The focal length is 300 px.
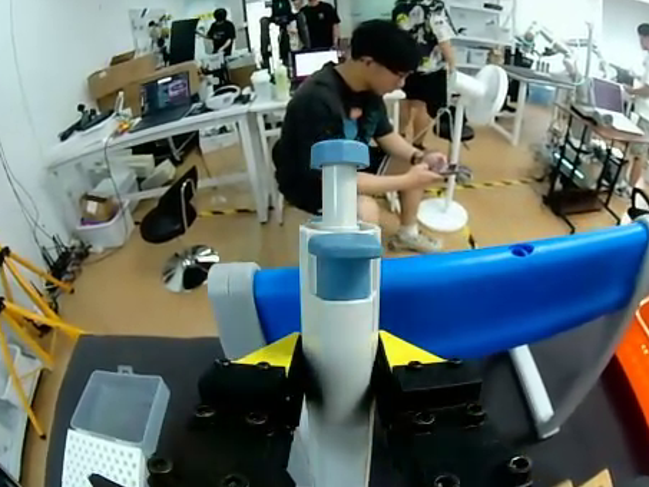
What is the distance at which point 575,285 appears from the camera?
13.3 cm

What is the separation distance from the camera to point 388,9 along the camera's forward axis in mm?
4107

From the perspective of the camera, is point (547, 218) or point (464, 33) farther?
point (464, 33)

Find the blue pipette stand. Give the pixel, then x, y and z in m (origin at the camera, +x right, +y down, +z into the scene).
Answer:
(494,292), at (0.084, 0.026, 0.133)

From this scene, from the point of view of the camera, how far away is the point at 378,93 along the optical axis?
3.197 feet

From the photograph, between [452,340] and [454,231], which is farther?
[454,231]

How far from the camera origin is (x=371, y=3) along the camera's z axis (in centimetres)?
404.1

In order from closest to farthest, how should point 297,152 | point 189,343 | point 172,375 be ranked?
point 172,375 < point 189,343 < point 297,152

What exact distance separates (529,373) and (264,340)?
352 millimetres

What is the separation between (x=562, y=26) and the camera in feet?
9.47

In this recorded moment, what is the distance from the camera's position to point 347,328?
0.267 feet

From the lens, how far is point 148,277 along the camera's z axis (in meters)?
1.66

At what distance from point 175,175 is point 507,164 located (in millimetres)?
3002

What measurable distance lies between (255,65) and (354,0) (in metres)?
2.48

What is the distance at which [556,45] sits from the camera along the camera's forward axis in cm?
150.5

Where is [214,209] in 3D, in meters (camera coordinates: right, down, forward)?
(-0.797, -0.233, 2.089)

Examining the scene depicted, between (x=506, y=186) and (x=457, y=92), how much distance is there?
1.09 metres

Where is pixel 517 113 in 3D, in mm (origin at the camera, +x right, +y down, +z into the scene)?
(1861, -1222, 2303)
